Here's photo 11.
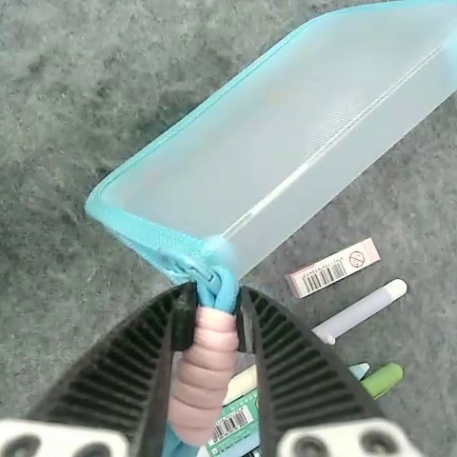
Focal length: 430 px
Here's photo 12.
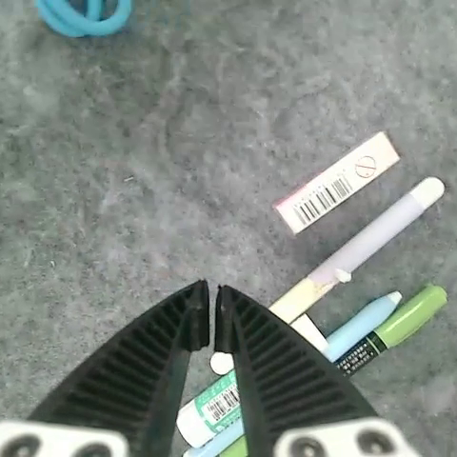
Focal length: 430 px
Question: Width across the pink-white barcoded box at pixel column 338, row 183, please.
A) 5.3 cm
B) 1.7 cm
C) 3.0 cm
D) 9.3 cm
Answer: B) 1.7 cm

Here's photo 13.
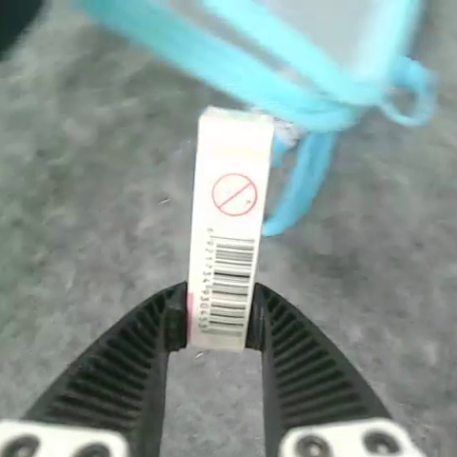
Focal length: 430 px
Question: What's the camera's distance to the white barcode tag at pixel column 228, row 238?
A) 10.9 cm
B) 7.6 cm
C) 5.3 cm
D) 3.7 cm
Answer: A) 10.9 cm

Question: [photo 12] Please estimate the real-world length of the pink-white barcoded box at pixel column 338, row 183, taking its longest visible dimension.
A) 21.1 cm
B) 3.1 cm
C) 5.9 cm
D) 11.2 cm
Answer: C) 5.9 cm

